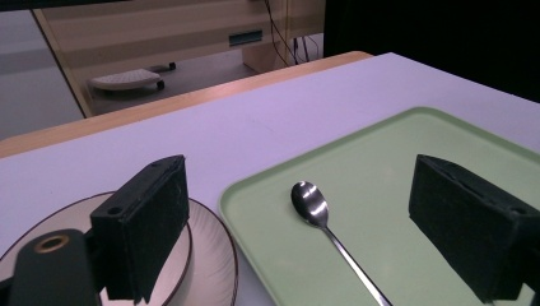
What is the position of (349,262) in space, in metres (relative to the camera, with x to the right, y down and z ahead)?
(0.070, 0.097, 0.244)

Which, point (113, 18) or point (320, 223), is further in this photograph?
point (113, 18)

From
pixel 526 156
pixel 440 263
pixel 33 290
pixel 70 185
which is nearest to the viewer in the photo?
pixel 33 290

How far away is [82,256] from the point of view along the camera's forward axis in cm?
5.5

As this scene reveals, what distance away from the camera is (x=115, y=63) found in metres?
1.308

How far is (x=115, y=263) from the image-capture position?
0.210ft

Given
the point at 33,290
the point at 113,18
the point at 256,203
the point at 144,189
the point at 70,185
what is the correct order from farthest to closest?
the point at 113,18 → the point at 70,185 → the point at 256,203 → the point at 144,189 → the point at 33,290

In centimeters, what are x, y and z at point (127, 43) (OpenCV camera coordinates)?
(-67.1, -51.4, 129.3)

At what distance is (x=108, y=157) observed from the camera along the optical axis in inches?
14.22

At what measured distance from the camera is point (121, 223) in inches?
2.41

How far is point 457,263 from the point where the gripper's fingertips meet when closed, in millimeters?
61

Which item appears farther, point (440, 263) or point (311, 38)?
point (311, 38)

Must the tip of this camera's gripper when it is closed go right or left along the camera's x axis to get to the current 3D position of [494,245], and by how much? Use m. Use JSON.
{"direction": "right", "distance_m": 0.043}

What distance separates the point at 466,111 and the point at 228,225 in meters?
0.431

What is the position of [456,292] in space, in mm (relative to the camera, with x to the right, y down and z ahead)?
(151, 113, 223)

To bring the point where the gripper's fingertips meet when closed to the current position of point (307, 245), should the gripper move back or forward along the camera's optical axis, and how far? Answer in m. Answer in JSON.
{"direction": "forward", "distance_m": 0.144}

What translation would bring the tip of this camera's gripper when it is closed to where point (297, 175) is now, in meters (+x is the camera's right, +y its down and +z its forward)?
(0.023, 0.019, 0.220)

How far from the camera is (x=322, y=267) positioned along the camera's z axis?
0.241 meters

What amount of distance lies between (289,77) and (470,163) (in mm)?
373

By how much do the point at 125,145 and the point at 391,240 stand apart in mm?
350

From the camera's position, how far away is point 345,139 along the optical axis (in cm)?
37.9

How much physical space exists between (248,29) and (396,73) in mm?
1188

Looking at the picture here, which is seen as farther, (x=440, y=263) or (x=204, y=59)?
(x=204, y=59)

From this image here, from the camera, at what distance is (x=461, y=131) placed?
0.401 m

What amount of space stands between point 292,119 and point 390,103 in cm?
17.8

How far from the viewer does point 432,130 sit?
40.5 cm

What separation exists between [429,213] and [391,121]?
0.365m
